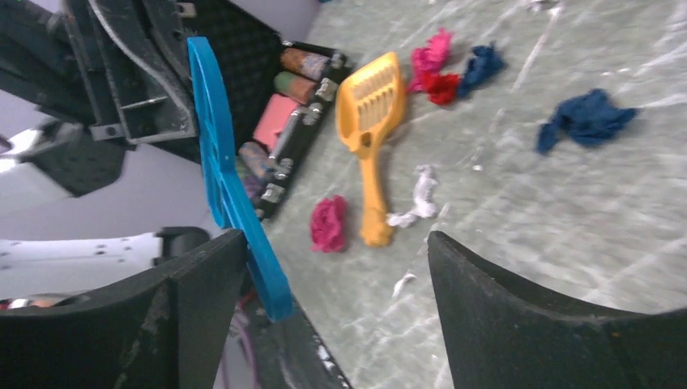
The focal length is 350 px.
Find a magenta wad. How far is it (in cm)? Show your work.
Location: (328, 223)
Edge pixels: (327, 252), (329, 197)
Span in the image = sqrt((329 - 327)^2 + (252 - 197)^2) = 55 px
Physical span ≈ 6.9 cm
Distance = focal length * physical span / span in the image = 350 * 6.9 / 55 = 43.9 cm
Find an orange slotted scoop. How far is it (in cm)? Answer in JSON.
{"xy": [369, 113], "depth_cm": 47.6}
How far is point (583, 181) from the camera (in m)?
0.261
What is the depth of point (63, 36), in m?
0.261
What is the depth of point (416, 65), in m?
0.406
